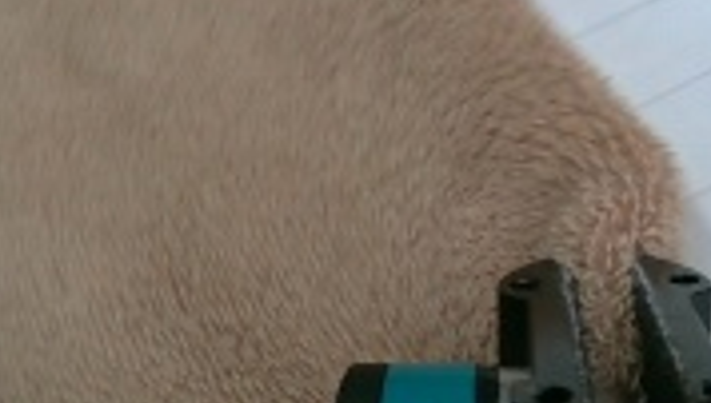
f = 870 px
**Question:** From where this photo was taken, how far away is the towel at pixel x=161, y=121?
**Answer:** 18.6 cm

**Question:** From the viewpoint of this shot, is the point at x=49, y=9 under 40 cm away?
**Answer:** yes

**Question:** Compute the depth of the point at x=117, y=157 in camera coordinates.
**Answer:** 18.4 cm

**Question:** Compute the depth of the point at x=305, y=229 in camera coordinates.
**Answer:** 15.7 cm

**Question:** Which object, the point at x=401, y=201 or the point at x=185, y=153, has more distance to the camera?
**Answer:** the point at x=185, y=153

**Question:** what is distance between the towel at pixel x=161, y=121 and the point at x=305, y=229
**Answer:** 4.6 cm

